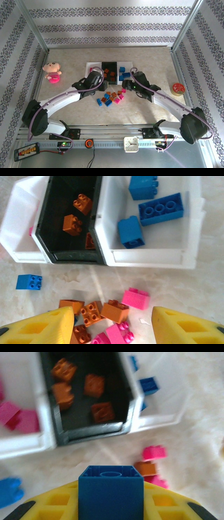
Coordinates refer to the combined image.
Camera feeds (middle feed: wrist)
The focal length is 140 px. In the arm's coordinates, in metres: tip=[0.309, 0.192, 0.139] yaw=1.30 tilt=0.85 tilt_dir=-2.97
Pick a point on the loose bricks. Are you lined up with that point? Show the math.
Loose bricks: pixel (113, 310)
Where the gripper would land if it went straight down: (145, 308)
Offset right in the image: about -0.044 m
Offset up in the image: about -0.003 m
Image right, in the arm's axes = (cos(yaw), sin(yaw)) = (cos(1.30), sin(1.30)) = (0.267, 0.964)
Image up, in the arm's axes = (-sin(yaw), cos(yaw)) = (-0.964, 0.267)
Move = offset right * image right + offset up * image up = -0.044 * (0.267, 0.964) + (-0.003) * (-0.964, 0.267) = (-0.009, -0.043) m
New position = tip + move = (0.309, 0.192) + (-0.009, -0.043) = (0.300, 0.149) m
Distance to move = sqrt((-0.009)^2 + (-0.043)^2) = 0.044 m
Lined up (within 0.02 m)? 0.044 >= 0.02, so no
